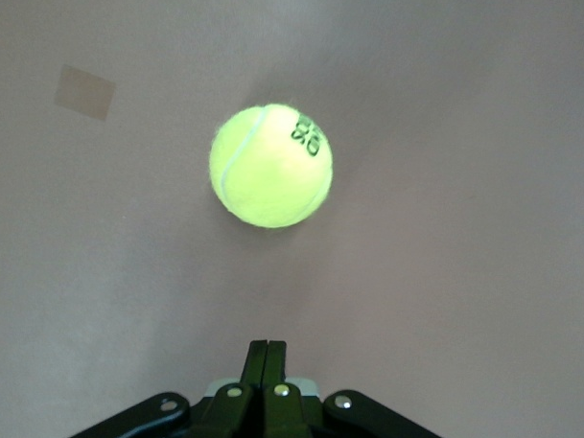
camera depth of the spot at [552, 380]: 309 mm.
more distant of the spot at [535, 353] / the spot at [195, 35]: The spot at [535, 353].
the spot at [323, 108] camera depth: 240 mm.
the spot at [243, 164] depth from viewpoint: 186 mm.
